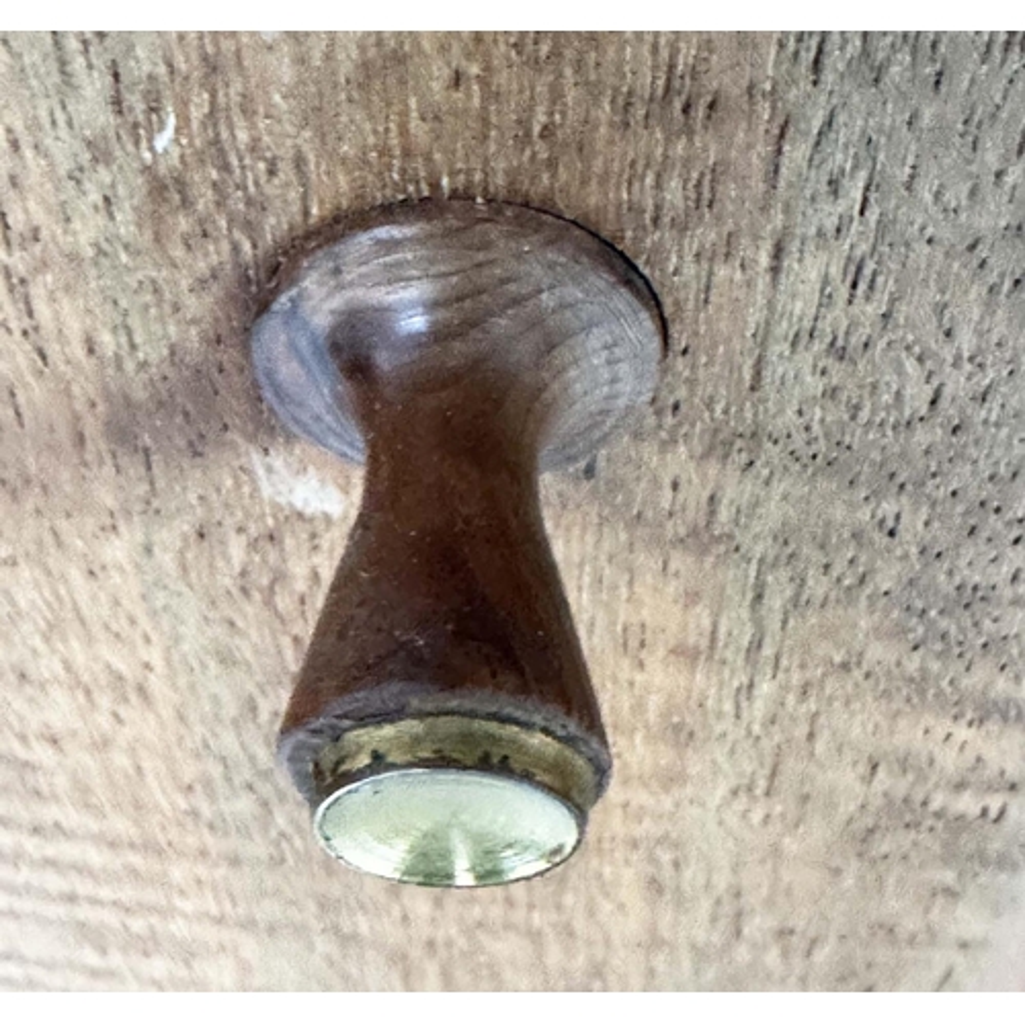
The real-world length of the tapered wooden shaft comes to approximately 3.9 cm.
The image puts the tapered wooden shaft at a depth of 12.3 cm.
